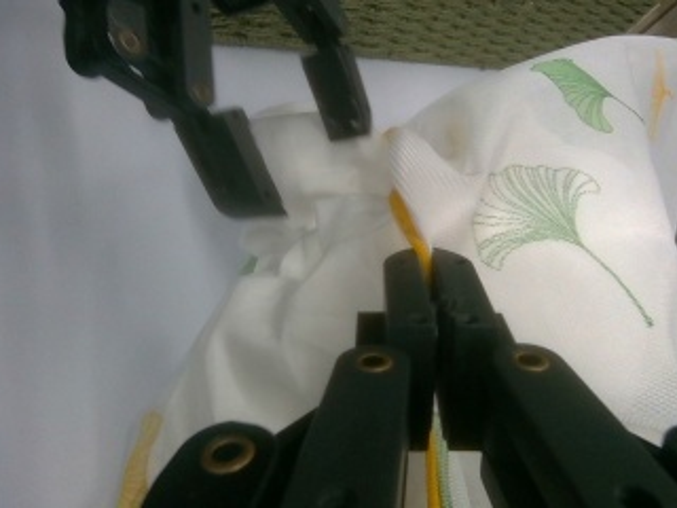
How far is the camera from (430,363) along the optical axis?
3.06 inches

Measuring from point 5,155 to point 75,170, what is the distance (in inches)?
1.18

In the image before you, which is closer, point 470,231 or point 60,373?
point 470,231

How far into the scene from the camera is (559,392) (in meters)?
0.060

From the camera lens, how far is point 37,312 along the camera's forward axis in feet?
0.724

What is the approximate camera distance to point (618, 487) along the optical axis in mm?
45

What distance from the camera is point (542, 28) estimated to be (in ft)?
1.217

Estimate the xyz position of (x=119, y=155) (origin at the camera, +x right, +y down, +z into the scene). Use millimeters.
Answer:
(-118, -53, 260)

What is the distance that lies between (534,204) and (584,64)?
6.6 cm

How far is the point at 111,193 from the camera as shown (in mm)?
251

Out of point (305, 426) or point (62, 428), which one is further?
point (62, 428)

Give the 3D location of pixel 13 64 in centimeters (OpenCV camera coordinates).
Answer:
(-17.2, -10.1, 26.1)

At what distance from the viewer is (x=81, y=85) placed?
0.880ft

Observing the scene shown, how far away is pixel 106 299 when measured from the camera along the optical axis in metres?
0.232

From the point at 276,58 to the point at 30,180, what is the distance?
17.1cm

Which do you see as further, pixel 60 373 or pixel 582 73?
pixel 60 373

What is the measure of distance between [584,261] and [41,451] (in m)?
0.232

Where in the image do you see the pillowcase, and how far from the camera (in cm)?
(557, 263), 15.9 cm
